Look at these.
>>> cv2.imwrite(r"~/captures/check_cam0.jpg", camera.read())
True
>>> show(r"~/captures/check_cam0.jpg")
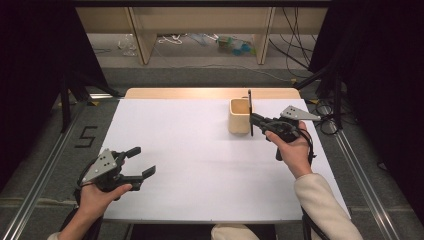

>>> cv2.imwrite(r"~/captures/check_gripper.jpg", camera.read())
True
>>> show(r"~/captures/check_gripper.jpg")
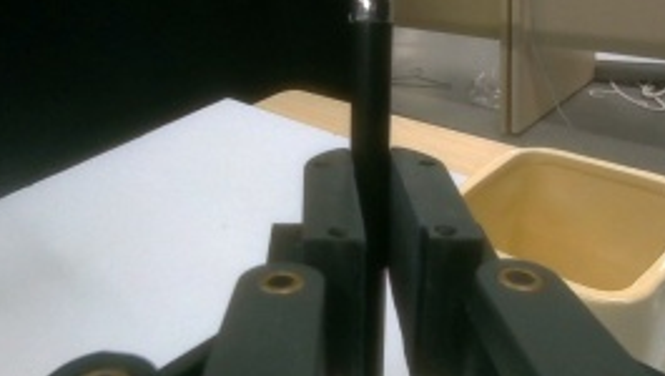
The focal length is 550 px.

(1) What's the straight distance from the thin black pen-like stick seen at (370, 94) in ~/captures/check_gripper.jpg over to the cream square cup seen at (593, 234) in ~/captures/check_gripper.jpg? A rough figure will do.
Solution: ~0.19 m
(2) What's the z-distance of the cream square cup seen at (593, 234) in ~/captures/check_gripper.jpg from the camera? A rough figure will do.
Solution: I'd say 0.25 m.
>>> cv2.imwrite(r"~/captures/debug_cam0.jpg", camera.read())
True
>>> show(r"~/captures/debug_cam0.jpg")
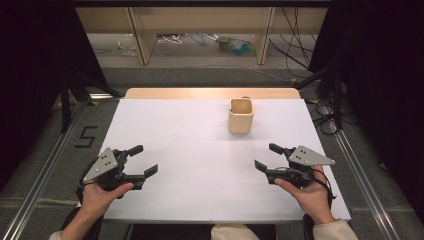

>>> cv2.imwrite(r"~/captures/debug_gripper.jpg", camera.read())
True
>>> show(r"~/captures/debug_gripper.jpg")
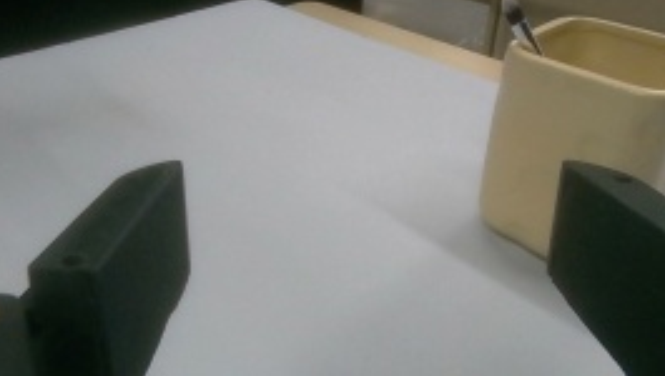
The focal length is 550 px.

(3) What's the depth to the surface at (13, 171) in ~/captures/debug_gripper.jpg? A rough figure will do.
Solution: About 0.36 m from the camera.
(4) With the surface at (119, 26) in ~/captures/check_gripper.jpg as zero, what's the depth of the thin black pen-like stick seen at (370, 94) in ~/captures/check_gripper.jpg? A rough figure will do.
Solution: I'd say -1.02 m.
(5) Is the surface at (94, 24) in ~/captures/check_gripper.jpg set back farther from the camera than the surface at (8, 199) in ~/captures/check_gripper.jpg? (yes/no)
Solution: Yes
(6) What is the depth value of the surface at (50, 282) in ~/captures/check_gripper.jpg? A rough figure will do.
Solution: Looks like 0.40 m.
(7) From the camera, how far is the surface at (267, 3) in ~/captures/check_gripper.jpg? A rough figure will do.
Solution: 1.38 m.
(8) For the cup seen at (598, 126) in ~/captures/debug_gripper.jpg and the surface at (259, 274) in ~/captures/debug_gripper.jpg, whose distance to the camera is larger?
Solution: The surface at (259, 274) in ~/captures/debug_gripper.jpg, I'd say.
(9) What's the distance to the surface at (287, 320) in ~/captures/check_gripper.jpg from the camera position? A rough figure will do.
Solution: It's 0.06 m away.
